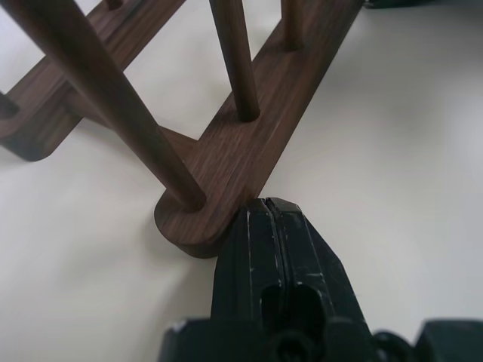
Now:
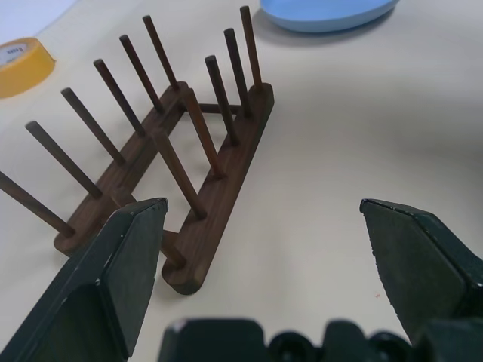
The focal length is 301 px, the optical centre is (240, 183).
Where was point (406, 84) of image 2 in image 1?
out of view
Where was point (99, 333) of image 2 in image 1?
on the gripper
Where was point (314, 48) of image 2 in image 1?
out of view
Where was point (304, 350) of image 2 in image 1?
on the gripper
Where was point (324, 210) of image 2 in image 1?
out of view
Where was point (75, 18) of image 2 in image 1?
out of view
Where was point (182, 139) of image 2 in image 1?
out of view
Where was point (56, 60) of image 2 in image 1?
out of view
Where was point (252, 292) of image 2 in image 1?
hidden
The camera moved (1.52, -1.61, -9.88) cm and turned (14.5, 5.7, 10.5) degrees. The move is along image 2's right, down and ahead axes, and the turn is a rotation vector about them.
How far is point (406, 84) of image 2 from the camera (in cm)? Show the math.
In image 1: out of view, so can't triangulate
Depth by eye ≈ 25.2 cm
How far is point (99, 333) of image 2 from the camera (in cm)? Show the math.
In image 1: it moves with the camera, so can't triangulate
Depth by eye ≈ 6.4 cm
